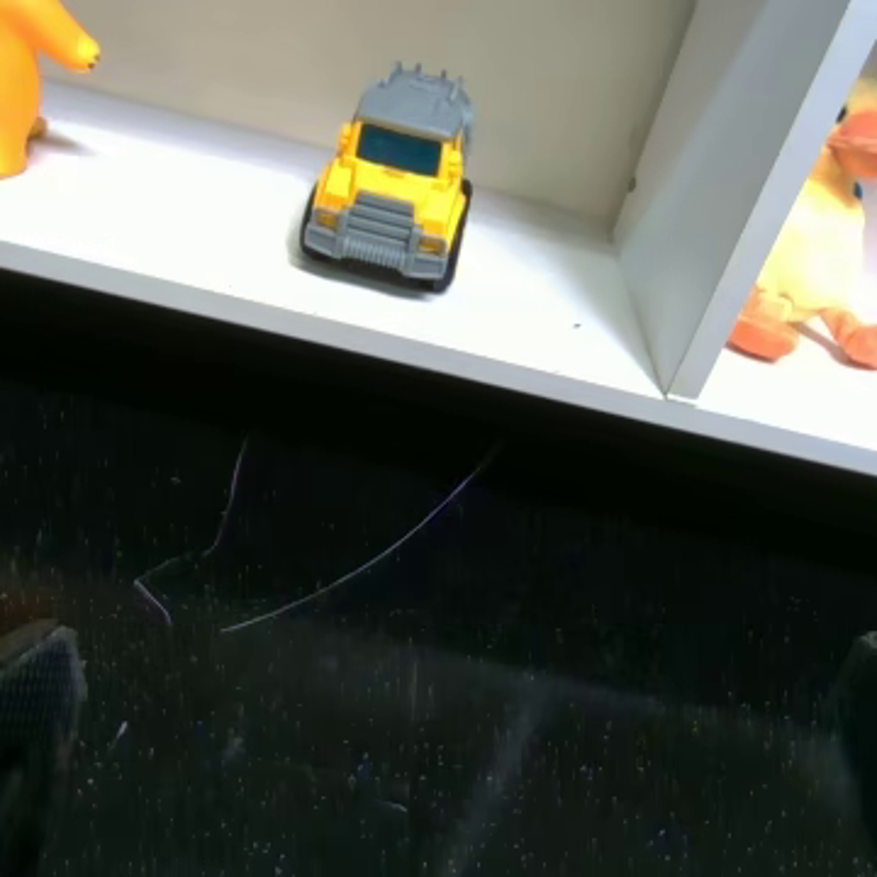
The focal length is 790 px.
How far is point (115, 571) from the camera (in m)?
0.295
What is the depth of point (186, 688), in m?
0.261
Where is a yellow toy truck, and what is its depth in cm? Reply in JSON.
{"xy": [393, 191], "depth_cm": 29.3}
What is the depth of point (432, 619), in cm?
31.0
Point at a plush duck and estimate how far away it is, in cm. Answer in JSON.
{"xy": [810, 278], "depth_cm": 34.2}
